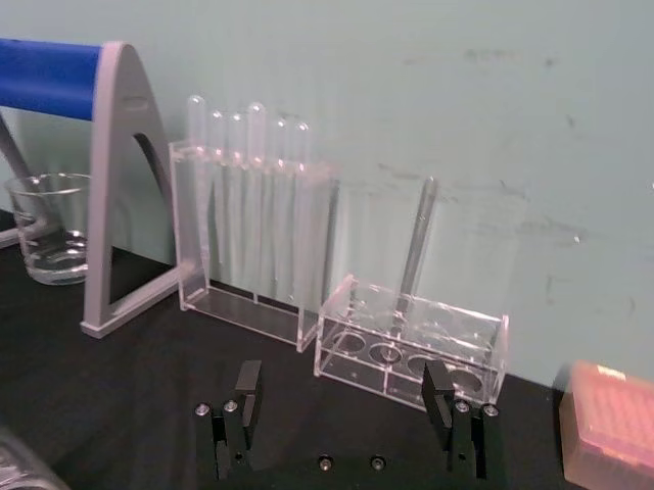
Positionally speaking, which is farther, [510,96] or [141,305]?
[141,305]

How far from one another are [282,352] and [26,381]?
222mm

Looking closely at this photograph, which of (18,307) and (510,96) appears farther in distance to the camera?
(18,307)

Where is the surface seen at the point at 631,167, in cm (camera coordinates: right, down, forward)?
(22.9, -5.8, 29.8)

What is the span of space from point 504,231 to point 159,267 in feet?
1.40

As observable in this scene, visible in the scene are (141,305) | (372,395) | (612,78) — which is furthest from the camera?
(141,305)

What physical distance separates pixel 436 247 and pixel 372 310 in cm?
9.3

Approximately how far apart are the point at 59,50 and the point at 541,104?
0.43 meters

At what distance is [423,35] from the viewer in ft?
1.07

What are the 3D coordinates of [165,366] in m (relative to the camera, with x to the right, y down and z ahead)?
(-0.148, 0.113, 0.371)

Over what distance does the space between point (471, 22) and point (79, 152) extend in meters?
0.52

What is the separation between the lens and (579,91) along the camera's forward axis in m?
0.29

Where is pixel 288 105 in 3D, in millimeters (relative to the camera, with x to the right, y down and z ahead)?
(-36, -139, 399)

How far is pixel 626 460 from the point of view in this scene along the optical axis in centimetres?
27.0

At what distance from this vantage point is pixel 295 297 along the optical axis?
18.90 inches

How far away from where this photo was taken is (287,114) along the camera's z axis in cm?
40.3

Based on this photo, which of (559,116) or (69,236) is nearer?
(559,116)

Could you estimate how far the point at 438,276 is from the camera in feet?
1.29

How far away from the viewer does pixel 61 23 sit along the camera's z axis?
0.48 metres

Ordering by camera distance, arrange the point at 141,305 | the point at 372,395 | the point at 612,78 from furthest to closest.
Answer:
the point at 141,305
the point at 372,395
the point at 612,78

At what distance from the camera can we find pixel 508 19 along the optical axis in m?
0.30

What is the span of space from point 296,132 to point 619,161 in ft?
0.83

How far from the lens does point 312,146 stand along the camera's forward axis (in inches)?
15.87
